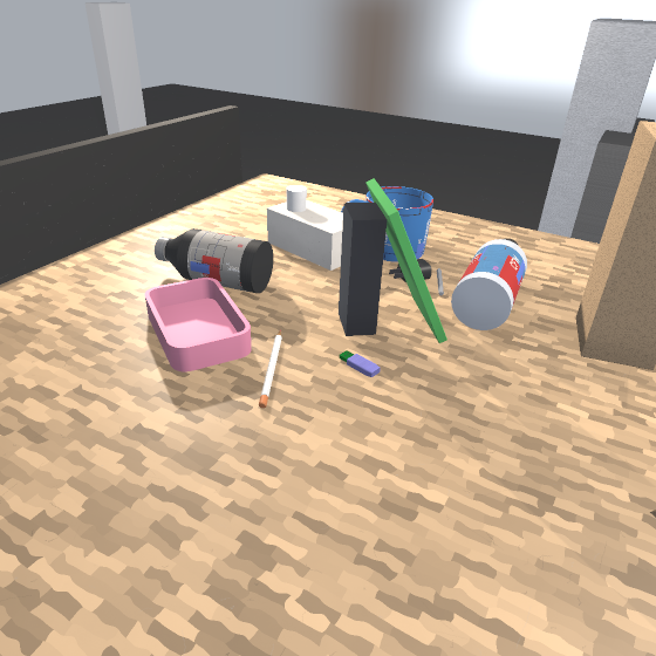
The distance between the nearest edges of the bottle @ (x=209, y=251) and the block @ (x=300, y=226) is 73 mm.
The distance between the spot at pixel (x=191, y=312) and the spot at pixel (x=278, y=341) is 119 mm.
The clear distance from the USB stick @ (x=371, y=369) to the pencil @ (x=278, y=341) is 62 mm.
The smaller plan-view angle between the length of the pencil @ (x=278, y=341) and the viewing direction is 2°.
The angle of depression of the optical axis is 32°.
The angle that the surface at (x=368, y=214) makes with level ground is 2°.
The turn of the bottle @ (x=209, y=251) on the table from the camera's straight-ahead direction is 72°.
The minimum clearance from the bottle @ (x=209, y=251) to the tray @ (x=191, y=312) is 9 mm.
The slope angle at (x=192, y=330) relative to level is 0°.
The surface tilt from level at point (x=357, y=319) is 90°.
